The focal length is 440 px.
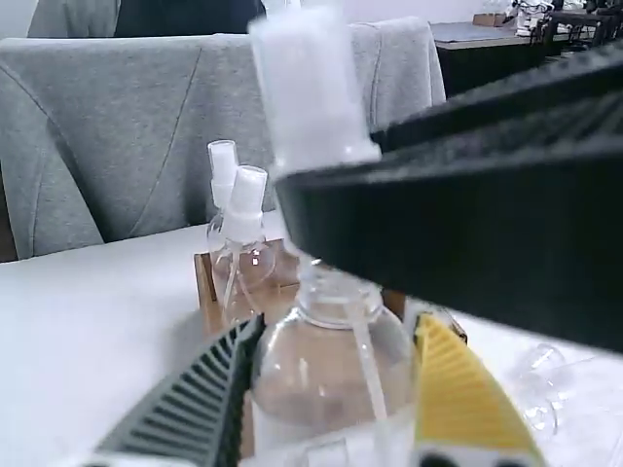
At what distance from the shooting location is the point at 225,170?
27.6 centimetres

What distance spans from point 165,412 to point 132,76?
0.409m

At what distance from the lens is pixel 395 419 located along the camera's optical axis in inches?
4.29

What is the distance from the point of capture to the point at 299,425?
11.0 cm

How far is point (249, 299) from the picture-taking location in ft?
1.017

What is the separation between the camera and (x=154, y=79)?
0.425 m

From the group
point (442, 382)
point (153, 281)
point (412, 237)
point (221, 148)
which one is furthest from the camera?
point (153, 281)

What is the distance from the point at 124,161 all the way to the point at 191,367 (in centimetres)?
42.0

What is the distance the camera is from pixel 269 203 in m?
0.517

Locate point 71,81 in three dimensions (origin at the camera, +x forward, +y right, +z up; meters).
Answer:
(0.411, -0.224, 0.144)

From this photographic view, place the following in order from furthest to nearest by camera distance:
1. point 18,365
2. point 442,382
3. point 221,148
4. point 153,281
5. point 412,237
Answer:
point 153,281, point 18,365, point 221,148, point 442,382, point 412,237

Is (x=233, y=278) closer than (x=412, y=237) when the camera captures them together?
No

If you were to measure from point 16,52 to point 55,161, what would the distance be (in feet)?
0.343

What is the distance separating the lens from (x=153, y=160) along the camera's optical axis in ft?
1.545

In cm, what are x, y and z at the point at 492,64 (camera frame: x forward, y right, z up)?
(195.1, 79.6, 75.5)

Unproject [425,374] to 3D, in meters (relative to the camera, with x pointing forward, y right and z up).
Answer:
(0.095, 0.025, -0.030)

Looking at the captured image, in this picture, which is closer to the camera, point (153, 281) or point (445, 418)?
point (445, 418)

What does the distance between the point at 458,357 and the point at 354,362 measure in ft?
0.080

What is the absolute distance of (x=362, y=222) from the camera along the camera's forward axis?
2.75 inches

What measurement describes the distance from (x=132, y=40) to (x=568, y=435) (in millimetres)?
457

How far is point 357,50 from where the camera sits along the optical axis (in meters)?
0.474

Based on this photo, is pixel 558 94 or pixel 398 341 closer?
pixel 558 94

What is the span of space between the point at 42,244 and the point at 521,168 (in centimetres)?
52.5
